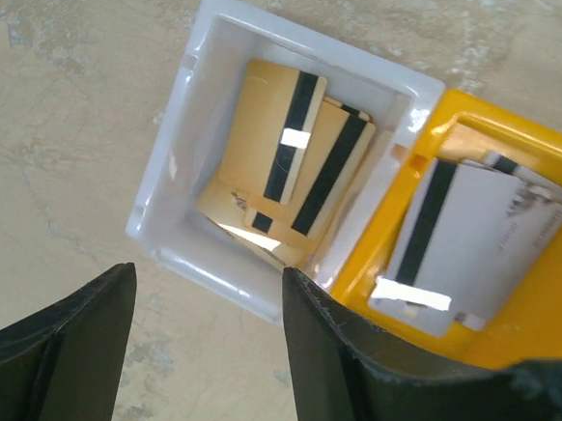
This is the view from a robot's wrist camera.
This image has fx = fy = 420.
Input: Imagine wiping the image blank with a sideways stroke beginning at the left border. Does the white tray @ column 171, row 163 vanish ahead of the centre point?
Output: Yes
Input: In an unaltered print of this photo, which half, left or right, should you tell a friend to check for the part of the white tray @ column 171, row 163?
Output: Left
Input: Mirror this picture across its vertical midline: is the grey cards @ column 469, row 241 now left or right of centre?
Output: Left
